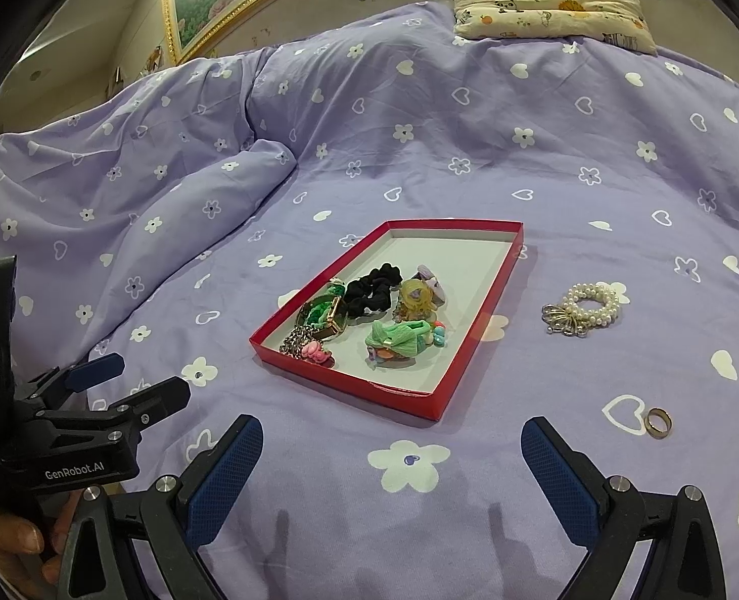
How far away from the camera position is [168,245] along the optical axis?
0.559 m

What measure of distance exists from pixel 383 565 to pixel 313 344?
0.209 metres

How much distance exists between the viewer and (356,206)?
588 millimetres

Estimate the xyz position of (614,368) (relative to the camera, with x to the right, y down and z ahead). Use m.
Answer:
(0.189, 0.049, 0.181)

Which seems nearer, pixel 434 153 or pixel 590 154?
pixel 590 154

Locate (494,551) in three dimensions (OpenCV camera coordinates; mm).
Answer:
(58, 117, 102)

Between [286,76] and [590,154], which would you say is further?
[286,76]

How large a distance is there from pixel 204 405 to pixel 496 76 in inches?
27.26

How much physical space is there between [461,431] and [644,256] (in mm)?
325

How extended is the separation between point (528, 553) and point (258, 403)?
201 mm

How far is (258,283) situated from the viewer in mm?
451

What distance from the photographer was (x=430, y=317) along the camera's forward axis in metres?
0.290

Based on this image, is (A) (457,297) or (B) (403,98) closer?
(A) (457,297)

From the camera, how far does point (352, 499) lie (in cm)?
14.0

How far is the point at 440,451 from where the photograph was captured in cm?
15.7

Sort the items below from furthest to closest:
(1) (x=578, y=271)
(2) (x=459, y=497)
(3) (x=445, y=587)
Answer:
1. (1) (x=578, y=271)
2. (2) (x=459, y=497)
3. (3) (x=445, y=587)

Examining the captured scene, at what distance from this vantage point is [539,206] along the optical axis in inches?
16.14

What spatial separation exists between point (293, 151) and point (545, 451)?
0.890 meters

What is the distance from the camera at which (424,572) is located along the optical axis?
10.1 centimetres

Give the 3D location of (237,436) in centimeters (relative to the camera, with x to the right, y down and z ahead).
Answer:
(-4.5, 4.4, 9.0)

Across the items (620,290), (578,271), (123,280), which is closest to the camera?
(620,290)

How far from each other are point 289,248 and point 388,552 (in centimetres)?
48.4

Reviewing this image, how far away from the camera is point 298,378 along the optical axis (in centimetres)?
27.1
